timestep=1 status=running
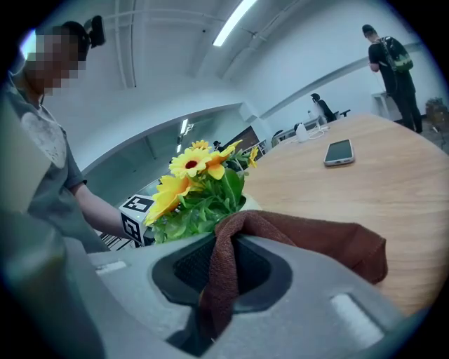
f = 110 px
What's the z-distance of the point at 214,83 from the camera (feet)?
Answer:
7.9 feet
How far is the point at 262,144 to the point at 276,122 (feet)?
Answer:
2.8 feet
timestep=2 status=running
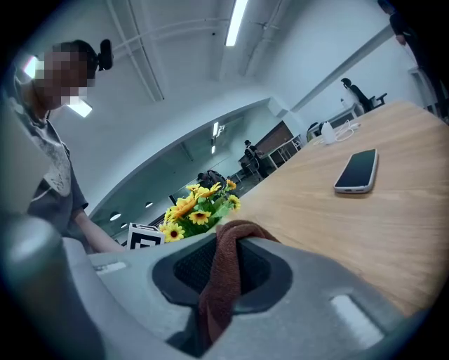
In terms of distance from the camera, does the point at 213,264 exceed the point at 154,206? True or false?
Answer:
false
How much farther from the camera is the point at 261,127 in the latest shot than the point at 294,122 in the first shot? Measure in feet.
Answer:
5.1 feet
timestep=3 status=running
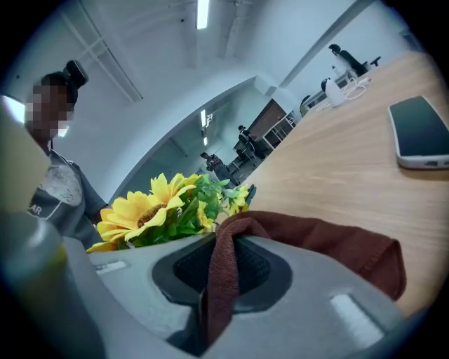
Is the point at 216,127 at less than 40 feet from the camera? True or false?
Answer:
true
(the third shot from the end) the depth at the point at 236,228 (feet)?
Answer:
0.3 feet
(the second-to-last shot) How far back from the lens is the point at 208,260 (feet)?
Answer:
0.3 feet
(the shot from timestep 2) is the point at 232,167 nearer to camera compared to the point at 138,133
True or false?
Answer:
false
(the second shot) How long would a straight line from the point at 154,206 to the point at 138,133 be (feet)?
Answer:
15.1 feet
